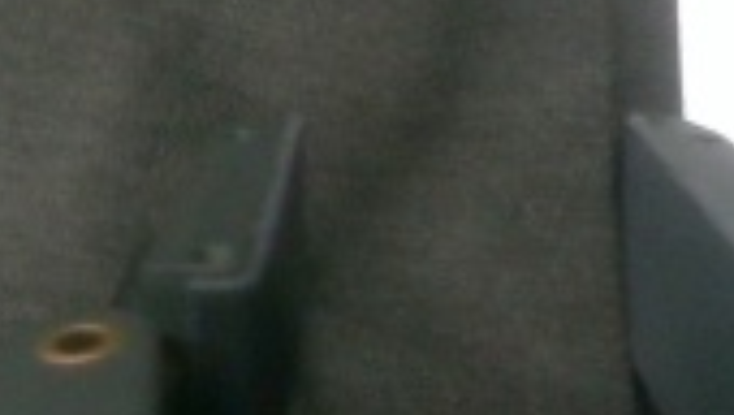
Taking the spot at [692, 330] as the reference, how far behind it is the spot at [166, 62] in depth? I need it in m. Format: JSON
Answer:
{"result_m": 0.042}
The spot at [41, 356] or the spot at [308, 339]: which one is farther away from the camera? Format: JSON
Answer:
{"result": "spot at [308, 339]"}
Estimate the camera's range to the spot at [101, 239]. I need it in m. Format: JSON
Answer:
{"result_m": 0.121}
